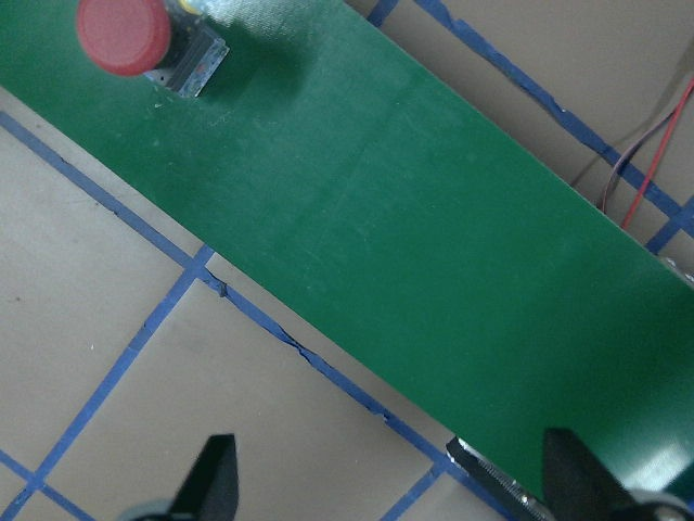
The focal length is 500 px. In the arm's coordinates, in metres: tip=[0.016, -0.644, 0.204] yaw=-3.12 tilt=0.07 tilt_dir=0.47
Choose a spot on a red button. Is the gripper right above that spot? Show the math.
Red button: at (124, 35)
Spot straight below the gripper: (385, 329)
Error right in the image ≈ -0.105 m
Error up in the image ≈ 0.144 m
Image right, in the arm's axes = (cos(yaw), sin(yaw)) = (cos(-3.12), sin(-3.12)) = (-1.000, -0.022)
Image up, in the arm's axes = (-sin(yaw), cos(yaw)) = (0.022, -1.000)
Move = error right · image right + error up · image up = -0.105 · (-1.000, -0.022) + 0.144 · (0.022, -1.000) = (0.108, -0.142) m
Target = tip + move = (0.016, -0.644) + (0.108, -0.142) = (0.124, -0.786) m
Distance to move = √(0.108² + (-0.142)²) = 0.178 m
Lined up (within 0.02 m)? 0.178 ≥ 0.02, so no
